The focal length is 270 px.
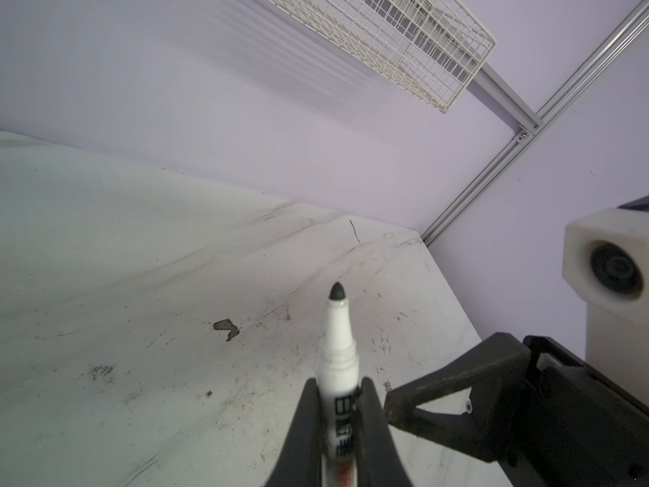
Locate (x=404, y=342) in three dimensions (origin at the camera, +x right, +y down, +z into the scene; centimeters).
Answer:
(14.8, 16.9, 49.9)

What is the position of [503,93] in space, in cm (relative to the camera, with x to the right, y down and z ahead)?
(35.7, -28.0, 51.9)

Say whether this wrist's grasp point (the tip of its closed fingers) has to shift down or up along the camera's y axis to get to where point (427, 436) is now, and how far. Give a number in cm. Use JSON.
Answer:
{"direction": "down", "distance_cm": 4.4}

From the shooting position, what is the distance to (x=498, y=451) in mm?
151

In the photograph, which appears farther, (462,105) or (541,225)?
(541,225)

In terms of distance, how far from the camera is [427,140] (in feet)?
1.931

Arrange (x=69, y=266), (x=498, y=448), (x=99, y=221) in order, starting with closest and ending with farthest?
(x=498, y=448) → (x=69, y=266) → (x=99, y=221)

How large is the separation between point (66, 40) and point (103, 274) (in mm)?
260

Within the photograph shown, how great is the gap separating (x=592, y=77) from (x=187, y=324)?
87.5cm

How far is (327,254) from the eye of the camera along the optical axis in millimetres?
546

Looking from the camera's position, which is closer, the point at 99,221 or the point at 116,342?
the point at 116,342

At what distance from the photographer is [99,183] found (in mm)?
399

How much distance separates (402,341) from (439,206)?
428 mm

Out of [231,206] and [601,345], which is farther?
[231,206]

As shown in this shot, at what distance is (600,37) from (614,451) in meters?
0.760

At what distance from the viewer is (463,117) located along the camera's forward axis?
22.36 inches

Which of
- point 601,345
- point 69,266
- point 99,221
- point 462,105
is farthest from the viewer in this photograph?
point 462,105

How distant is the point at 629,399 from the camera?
111 millimetres

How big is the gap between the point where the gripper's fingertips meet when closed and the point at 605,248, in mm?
111

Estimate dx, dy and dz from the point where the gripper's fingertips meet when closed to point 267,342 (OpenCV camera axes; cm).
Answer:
(-8.0, 7.3, 27.6)

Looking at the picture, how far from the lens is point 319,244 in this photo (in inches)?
21.74

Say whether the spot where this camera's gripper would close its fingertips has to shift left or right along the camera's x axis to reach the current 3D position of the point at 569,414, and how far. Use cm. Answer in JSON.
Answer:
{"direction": "right", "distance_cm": 10.4}

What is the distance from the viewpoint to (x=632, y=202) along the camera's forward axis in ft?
0.319

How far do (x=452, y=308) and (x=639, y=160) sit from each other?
0.446m

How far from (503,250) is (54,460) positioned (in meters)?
0.812

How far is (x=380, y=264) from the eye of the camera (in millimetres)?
616

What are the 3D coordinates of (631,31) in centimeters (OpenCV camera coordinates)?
(60.5, -38.9, 49.5)
